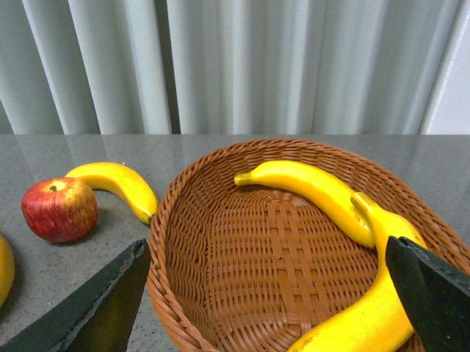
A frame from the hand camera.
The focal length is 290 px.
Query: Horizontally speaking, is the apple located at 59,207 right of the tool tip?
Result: nope
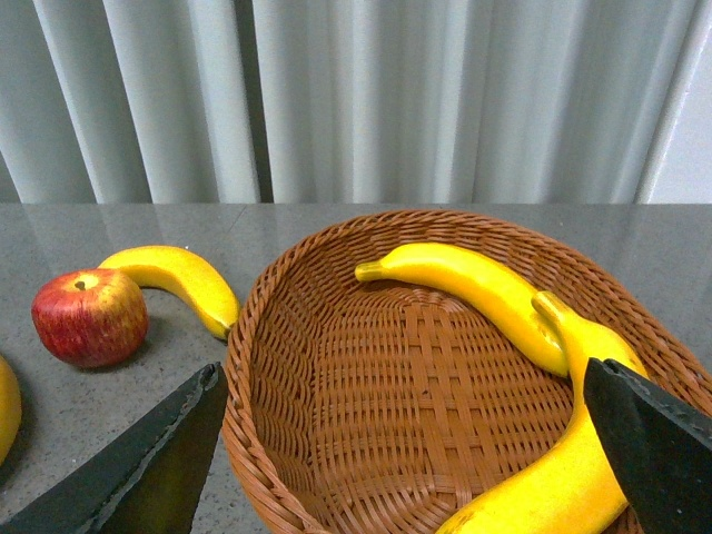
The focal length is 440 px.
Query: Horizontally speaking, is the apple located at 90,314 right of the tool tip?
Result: nope
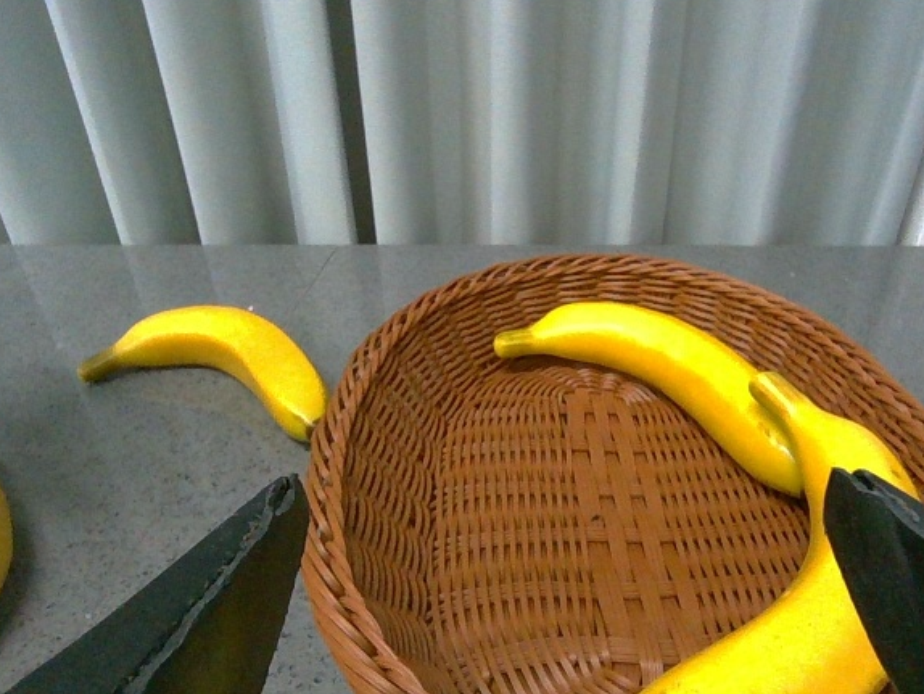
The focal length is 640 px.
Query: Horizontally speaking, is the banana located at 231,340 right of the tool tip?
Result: nope
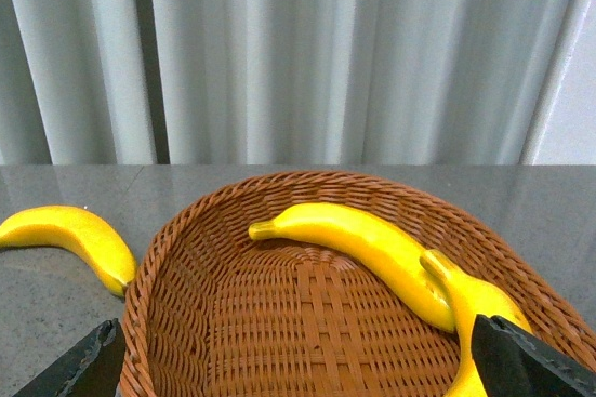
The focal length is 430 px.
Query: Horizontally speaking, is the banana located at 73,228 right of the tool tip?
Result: nope
